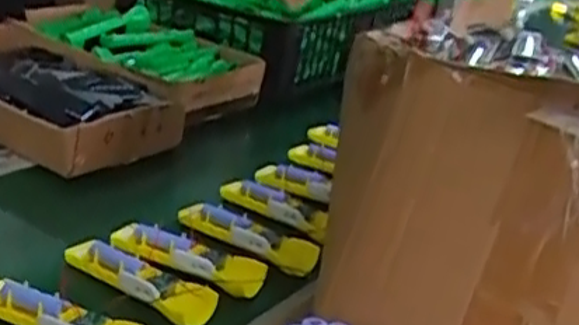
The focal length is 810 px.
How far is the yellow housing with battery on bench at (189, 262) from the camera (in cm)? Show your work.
Endpoints: (113, 231), (263, 285)
Real size ~ 15.4 cm
Apparent size = sqrt((263 - 113)**2 + (285 - 231)**2) = 159 px
Distance = focal length * real size / apparent size = 810 * 15.4 / 159 = 78.5 cm
